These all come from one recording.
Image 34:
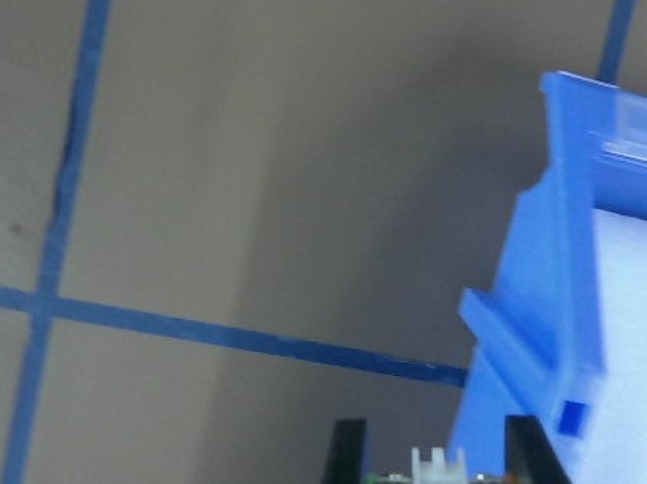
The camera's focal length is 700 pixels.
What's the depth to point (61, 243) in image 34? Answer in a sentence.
Along the camera's viewing axis, point (61, 243) in image 34 is 13.3 inches out.
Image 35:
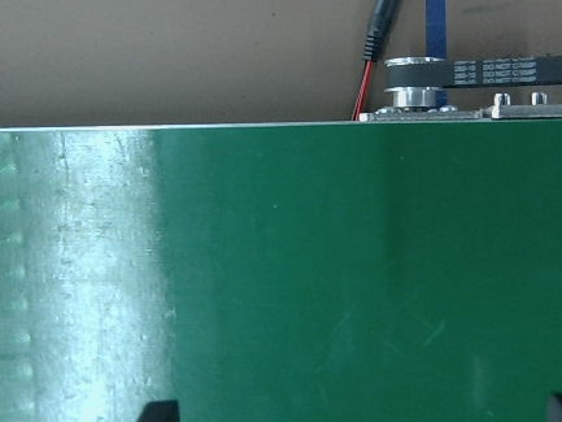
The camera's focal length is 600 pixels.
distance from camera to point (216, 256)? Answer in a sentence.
Point (216, 256) appears at a camera distance of 10.2 inches.
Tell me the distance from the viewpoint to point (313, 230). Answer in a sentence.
Point (313, 230) appears at a camera distance of 9.9 inches.
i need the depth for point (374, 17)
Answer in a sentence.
The distance between the lens and point (374, 17) is 11.6 inches.
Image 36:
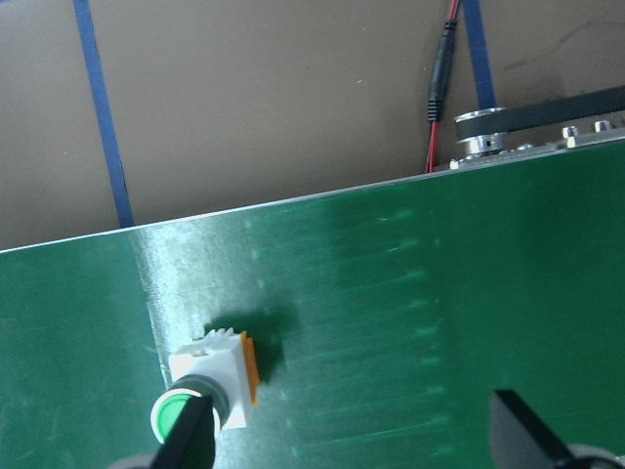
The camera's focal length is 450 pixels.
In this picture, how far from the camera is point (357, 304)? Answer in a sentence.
From the viewpoint of this photo, point (357, 304) is 8.9 inches away.
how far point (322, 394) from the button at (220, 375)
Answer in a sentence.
The vector from point (322, 394) to the button at (220, 375) has a length of 2.1 inches.
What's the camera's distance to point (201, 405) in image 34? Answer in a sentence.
The z-distance from the camera to point (201, 405) in image 34 is 13.8 inches.
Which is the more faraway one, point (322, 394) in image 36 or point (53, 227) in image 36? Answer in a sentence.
For point (322, 394) in image 36 versus point (53, 227) in image 36, the deeper object is point (53, 227) in image 36.
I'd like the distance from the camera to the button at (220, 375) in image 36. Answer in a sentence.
The button at (220, 375) in image 36 lies at roughly 8.4 inches from the camera.
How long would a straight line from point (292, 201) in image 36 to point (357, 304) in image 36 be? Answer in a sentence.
The direct distance between point (292, 201) in image 36 and point (357, 304) in image 36 works out to 2.4 inches.
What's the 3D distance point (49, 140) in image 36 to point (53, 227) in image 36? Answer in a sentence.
The distance from point (49, 140) in image 36 to point (53, 227) in image 36 is 2.3 inches.
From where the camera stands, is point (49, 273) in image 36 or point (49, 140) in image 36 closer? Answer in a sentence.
Of point (49, 273) in image 36 and point (49, 140) in image 36, the one in front from the camera's view is point (49, 273) in image 36.
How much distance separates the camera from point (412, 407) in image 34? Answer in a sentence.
Relative to the camera, point (412, 407) in image 34 sits at a depth of 13.8 inches.
